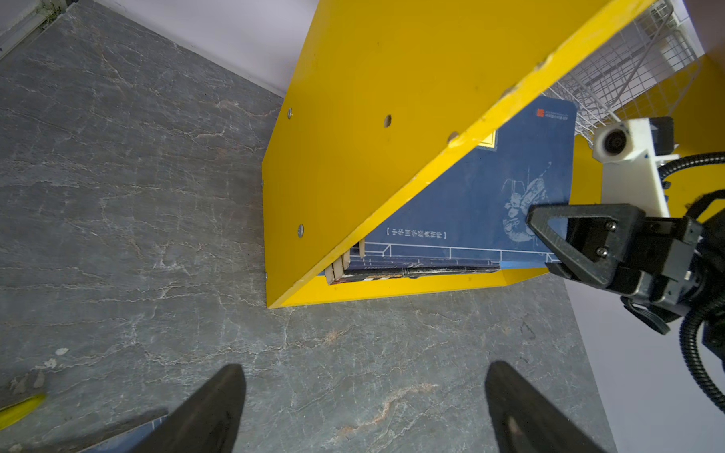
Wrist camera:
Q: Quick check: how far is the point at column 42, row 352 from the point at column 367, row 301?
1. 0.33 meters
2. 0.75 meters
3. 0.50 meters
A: 1
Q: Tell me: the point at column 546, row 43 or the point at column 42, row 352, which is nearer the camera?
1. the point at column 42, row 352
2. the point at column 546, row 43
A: 2
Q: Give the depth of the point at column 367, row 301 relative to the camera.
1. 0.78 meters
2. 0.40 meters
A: 2
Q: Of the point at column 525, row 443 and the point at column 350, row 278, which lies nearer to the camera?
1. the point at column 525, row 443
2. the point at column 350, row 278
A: 1
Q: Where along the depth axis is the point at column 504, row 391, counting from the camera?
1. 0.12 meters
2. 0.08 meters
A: 2
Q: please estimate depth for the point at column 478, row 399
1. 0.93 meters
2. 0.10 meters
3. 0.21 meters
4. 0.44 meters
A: 4
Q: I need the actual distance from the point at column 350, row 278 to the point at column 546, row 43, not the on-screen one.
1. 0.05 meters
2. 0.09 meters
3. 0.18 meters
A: 3
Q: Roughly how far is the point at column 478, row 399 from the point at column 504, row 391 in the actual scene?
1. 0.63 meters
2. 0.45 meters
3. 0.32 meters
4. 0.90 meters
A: 2
